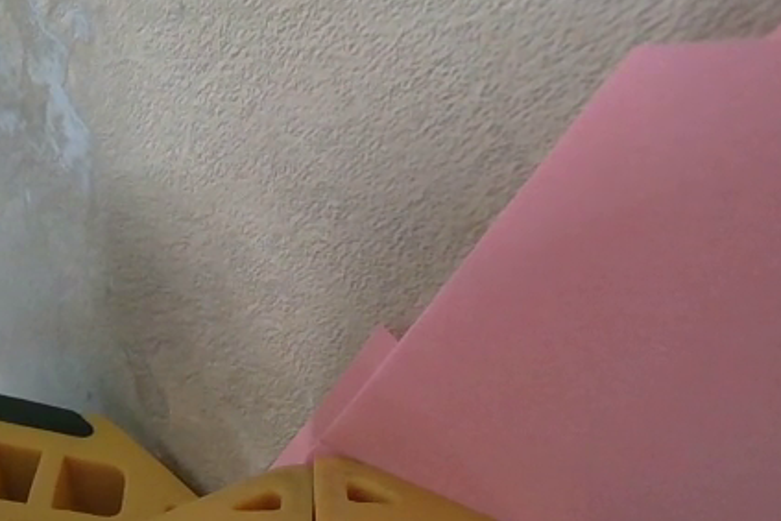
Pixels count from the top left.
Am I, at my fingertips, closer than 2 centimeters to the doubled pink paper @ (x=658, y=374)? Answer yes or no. no
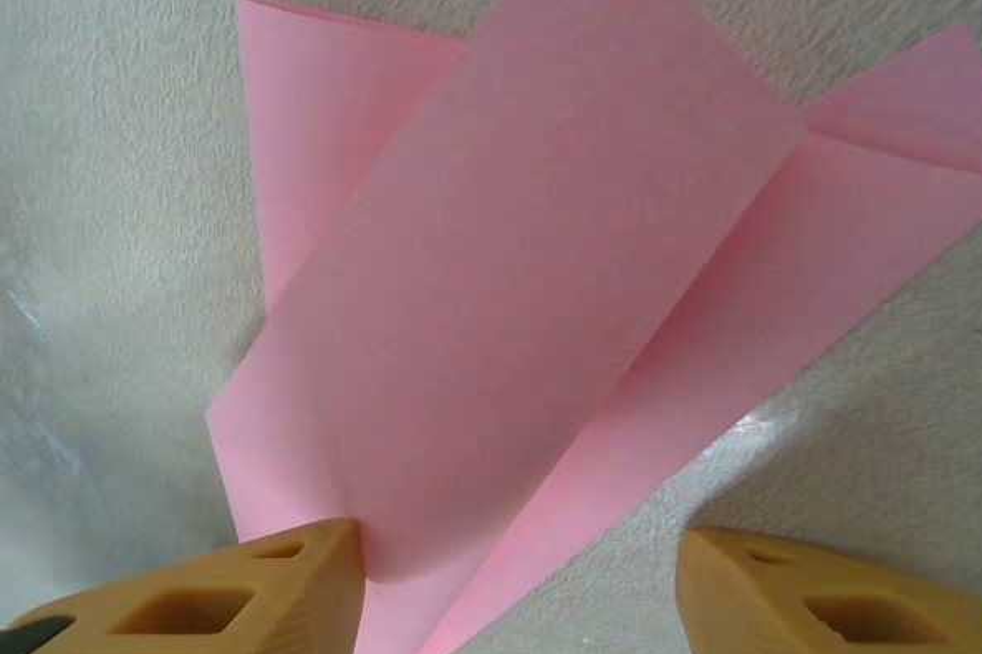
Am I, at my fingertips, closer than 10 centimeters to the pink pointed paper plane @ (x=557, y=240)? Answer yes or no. yes
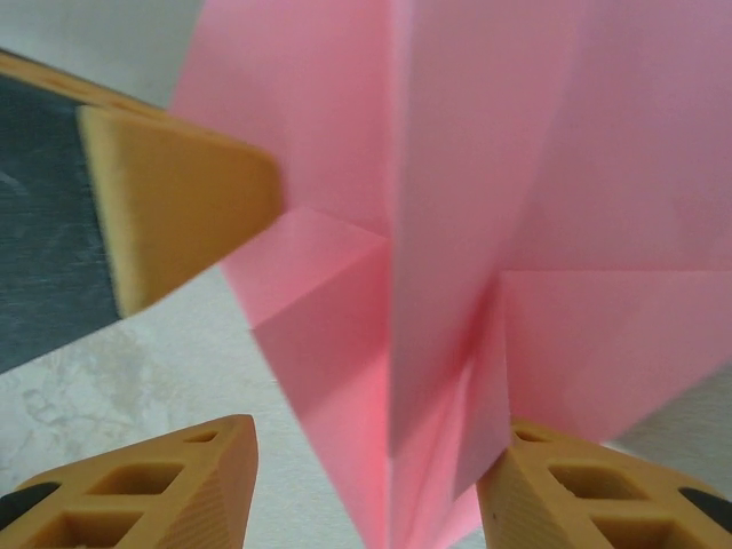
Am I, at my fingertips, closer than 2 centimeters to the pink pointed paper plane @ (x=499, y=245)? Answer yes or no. no
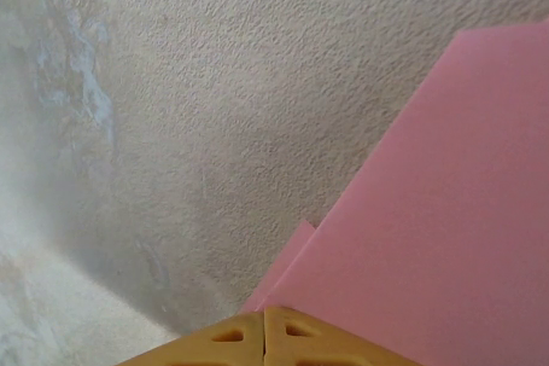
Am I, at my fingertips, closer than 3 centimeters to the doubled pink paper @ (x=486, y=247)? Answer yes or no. no
